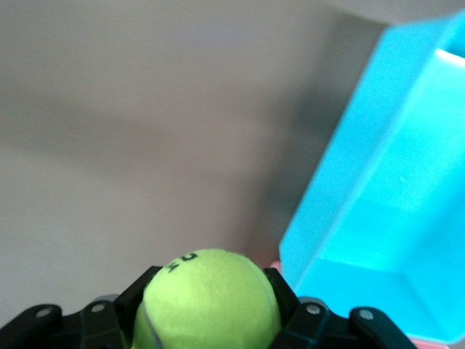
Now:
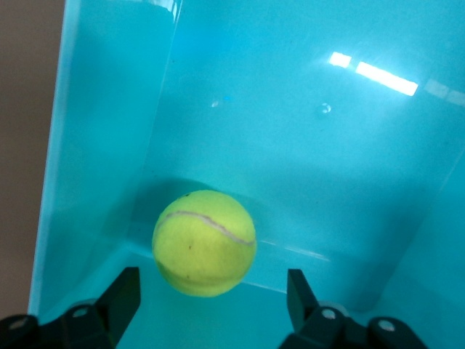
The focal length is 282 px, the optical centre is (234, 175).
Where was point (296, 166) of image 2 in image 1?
[393, 216]
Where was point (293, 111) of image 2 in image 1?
[398, 192]
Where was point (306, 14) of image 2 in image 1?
[415, 149]
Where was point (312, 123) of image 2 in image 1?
[407, 197]
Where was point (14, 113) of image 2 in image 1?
[250, 197]
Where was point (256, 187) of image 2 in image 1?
[370, 227]
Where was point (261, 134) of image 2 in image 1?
[379, 203]
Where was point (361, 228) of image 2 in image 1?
[422, 244]
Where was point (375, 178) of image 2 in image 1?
[434, 221]
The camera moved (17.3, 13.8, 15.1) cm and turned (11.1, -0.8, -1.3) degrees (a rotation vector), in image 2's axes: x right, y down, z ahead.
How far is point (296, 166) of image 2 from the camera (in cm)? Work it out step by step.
In image 1: (393, 216)
Lens distortion: small
Without the rotation = (393, 216) rotated by (-11.1, 0.8, 1.3) degrees = (405, 279)
Parallax in y = 279 - 166 = 113 px
Pixels from centre = 279 - 175 = 104 px
Depth = (focal length * move down - pixels from centre * move ahead) / parallax = (282 * 13.8 - 104 * 15.1) / 113 = (3891.6 - 1570.4) / 113 = 2321.2 / 113 = 20.5 cm
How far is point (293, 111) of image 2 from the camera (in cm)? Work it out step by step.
In image 1: (398, 192)
Lens distortion: small
Without the rotation = (398, 192) rotated by (-11.1, 0.8, 1.3) degrees = (408, 253)
Parallax in y = 253 - 111 = 142 px
Pixels from centre = 253 - 175 = 78 px
Depth = (focal length * move down - pixels from centre * move ahead) / parallax = (282 * 13.8 - 78 * 15.1) / 142 = (3891.6 - 1177.8) / 142 = 2713.8 / 142 = 19.1 cm
